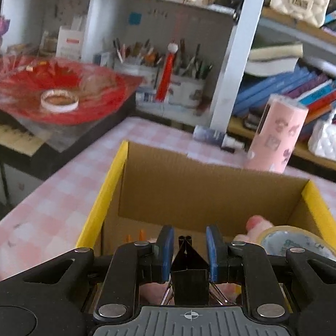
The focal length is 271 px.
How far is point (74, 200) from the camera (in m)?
0.361
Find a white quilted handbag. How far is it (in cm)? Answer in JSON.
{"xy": [333, 137], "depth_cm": 59.7}
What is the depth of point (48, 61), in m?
0.630
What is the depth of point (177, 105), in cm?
76.2
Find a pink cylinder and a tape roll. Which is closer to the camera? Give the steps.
Pink cylinder: pixel (279, 137), depth ≈ 49.4 cm
Tape roll: pixel (293, 240), depth ≈ 21.9 cm
Compare the depths: 21.9 < 49.4
Closer: tape roll
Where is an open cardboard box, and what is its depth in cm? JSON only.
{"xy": [214, 184], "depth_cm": 32.5}
